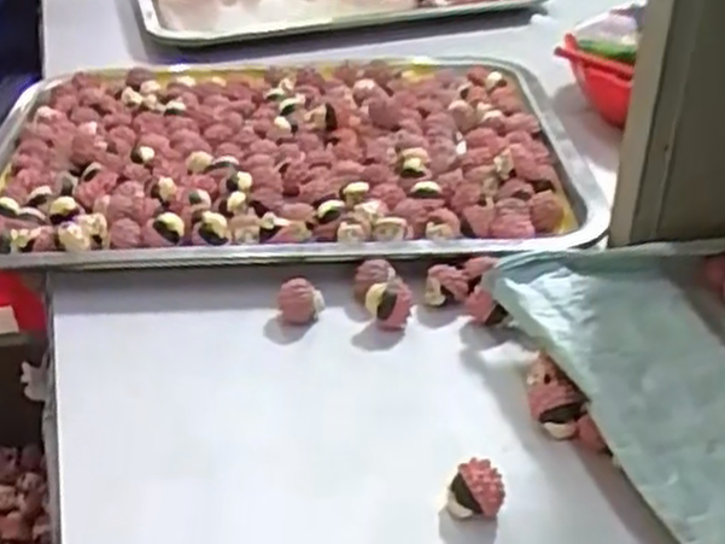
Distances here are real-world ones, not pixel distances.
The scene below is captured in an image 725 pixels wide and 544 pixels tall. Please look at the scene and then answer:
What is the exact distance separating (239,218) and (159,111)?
0.154 meters

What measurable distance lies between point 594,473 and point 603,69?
1.087ft

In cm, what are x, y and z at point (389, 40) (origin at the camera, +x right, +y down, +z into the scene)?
(2.2, -19.1, 74.9)

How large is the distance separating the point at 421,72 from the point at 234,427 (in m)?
0.356

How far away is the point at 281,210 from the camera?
0.486m

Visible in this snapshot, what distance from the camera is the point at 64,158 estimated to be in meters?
0.545

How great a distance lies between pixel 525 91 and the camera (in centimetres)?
64.7

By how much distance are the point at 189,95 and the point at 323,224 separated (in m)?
0.194

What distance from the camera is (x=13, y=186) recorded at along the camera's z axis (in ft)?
1.706

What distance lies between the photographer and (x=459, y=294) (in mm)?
435

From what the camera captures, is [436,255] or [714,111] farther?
[436,255]

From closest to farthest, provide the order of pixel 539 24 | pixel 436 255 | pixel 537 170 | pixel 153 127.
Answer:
pixel 436 255 < pixel 537 170 < pixel 153 127 < pixel 539 24

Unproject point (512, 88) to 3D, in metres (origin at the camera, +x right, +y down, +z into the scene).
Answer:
(0.104, -0.127, 0.635)

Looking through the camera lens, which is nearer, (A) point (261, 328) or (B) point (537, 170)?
(A) point (261, 328)

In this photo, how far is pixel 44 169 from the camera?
1.728 feet

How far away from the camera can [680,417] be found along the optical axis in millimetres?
345

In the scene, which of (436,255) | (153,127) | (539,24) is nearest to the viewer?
(436,255)

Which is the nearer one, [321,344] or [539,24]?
[321,344]

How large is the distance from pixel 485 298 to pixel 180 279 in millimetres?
155

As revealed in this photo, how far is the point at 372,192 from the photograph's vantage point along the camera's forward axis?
499 millimetres

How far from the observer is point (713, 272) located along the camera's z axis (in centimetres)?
41.8

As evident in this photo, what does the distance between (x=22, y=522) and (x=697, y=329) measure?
1.645ft

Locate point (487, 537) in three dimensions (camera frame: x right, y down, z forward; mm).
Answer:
(44, 94, 323)
